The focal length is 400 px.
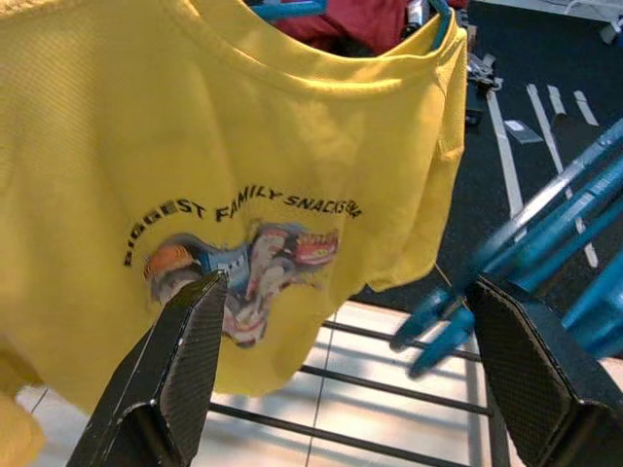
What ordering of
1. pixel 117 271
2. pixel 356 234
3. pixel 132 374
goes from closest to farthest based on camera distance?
pixel 132 374
pixel 117 271
pixel 356 234

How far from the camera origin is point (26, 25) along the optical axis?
0.146 metres

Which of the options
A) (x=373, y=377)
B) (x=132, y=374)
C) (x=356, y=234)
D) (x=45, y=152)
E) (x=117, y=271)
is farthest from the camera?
(x=373, y=377)

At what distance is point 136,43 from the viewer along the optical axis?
0.566 ft

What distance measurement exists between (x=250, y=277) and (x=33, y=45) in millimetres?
262

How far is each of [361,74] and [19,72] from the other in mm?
172

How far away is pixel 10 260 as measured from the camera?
208 millimetres

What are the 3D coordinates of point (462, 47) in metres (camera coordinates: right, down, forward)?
(0.115, -0.139, 0.294)

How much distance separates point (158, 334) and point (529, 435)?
3.06 inches

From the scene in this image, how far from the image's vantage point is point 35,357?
0.858ft

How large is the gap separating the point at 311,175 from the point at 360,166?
0.153 ft

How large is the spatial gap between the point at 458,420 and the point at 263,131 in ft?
2.691

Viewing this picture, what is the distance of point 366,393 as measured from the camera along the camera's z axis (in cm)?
85.6

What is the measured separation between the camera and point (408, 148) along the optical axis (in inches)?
11.89

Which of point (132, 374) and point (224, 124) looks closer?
point (132, 374)

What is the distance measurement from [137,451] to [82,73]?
161 millimetres

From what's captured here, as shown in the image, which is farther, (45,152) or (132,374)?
(45,152)

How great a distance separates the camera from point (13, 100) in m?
0.161

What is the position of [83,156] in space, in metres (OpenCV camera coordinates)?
(-0.112, -0.037, 0.192)

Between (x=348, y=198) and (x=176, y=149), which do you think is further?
(x=348, y=198)

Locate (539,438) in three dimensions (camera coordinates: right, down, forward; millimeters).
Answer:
(44, 40, 75)

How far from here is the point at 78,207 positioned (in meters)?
0.209

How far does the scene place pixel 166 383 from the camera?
0.229ft
